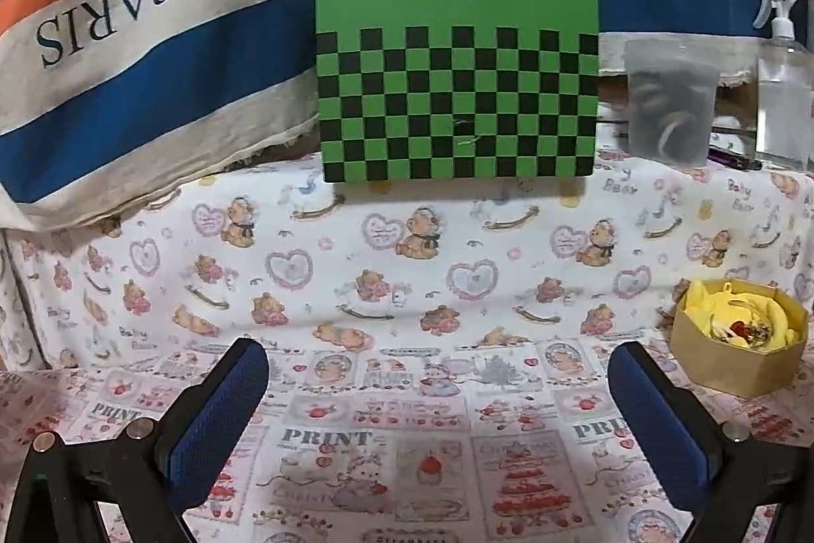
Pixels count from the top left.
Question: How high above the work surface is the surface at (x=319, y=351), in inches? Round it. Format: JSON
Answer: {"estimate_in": 0}

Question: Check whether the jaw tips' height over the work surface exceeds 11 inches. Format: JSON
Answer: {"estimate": false}

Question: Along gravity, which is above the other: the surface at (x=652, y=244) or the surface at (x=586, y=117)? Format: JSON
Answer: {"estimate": "surface at (x=586, y=117)"}

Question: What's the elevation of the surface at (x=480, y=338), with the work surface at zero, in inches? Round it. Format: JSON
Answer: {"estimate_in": 0}

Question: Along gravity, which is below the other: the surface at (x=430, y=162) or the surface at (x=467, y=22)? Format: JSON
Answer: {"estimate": "surface at (x=430, y=162)"}

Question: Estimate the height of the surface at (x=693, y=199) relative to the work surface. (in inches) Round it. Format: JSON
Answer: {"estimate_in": 5}

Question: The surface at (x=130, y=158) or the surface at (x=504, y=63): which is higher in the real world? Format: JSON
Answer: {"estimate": "surface at (x=504, y=63)"}

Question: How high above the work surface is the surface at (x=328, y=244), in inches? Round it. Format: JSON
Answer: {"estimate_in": 3}

